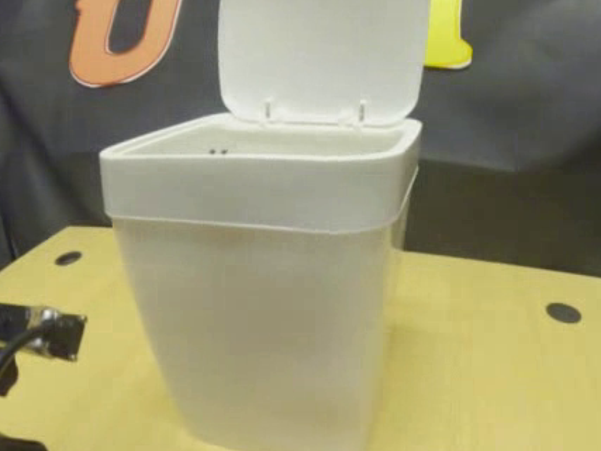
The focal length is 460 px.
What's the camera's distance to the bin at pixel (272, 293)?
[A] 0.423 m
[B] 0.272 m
B
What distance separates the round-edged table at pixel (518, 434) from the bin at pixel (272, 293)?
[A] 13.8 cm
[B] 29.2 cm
B
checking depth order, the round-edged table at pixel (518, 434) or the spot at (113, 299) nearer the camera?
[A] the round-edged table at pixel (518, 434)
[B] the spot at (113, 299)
A
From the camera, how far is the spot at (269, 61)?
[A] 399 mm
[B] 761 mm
A
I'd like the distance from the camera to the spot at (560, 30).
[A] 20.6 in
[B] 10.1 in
A
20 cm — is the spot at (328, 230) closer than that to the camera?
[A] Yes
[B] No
B
